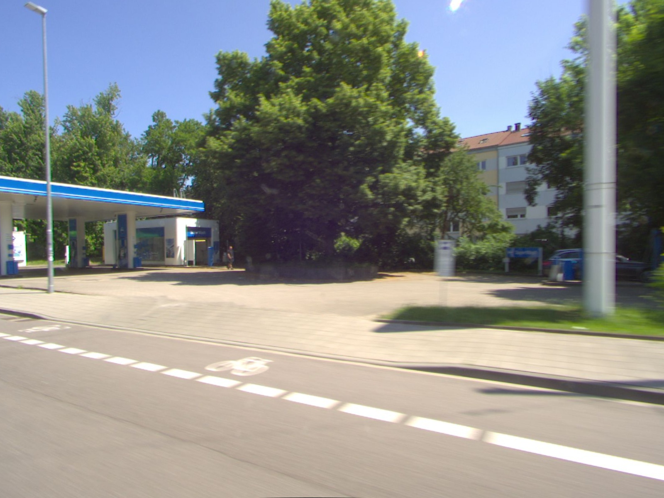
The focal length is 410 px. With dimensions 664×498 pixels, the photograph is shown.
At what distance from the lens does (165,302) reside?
11853 millimetres

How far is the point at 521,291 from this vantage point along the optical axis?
15.6 meters

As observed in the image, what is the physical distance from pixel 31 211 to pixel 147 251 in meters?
10.7

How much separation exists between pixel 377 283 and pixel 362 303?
27.6ft

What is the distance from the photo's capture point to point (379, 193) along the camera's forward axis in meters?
20.5

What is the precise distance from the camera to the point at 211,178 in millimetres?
44207

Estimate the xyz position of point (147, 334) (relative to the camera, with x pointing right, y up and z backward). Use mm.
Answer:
(-3840, -1708, -8251)

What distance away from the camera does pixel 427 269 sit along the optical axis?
3066 cm

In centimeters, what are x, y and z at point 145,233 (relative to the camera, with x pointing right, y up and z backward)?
(-1892, 156, -4032)

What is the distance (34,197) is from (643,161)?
30620 mm

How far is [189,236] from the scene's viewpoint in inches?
1543

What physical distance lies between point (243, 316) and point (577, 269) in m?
15.4

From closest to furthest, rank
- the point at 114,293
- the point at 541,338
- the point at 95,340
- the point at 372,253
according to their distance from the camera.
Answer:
the point at 541,338, the point at 95,340, the point at 114,293, the point at 372,253

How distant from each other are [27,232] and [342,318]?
55.5 meters

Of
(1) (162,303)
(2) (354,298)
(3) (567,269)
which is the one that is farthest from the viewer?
(3) (567,269)

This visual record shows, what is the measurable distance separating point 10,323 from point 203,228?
105 ft

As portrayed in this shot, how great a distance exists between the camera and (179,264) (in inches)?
1491

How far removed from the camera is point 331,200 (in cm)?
2107

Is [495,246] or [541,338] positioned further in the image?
[495,246]

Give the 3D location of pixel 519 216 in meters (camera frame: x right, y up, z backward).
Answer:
(20.29, 3.40, -45.47)

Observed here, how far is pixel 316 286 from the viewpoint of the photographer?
18084mm

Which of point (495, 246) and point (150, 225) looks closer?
point (495, 246)

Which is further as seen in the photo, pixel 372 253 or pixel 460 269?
pixel 372 253
